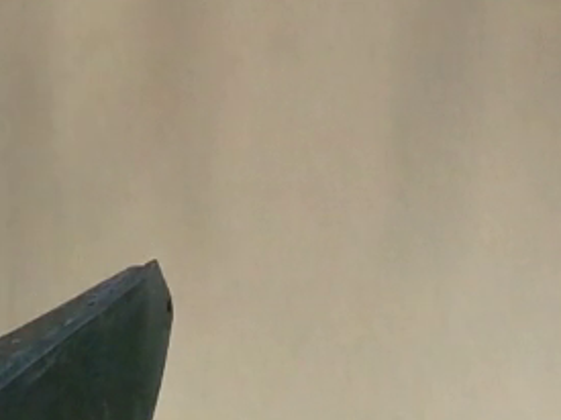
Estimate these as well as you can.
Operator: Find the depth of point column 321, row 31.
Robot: 288 millimeters.
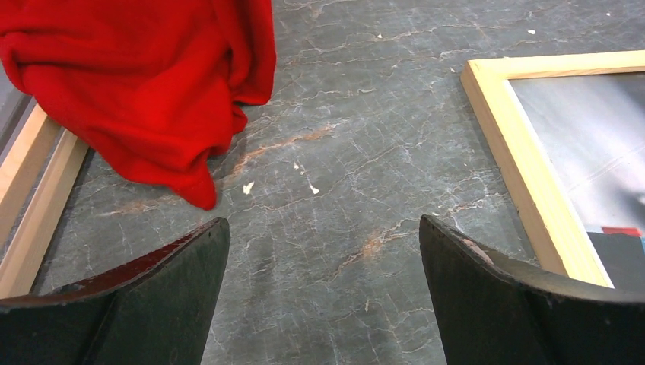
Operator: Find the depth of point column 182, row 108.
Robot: 207 millimeters.
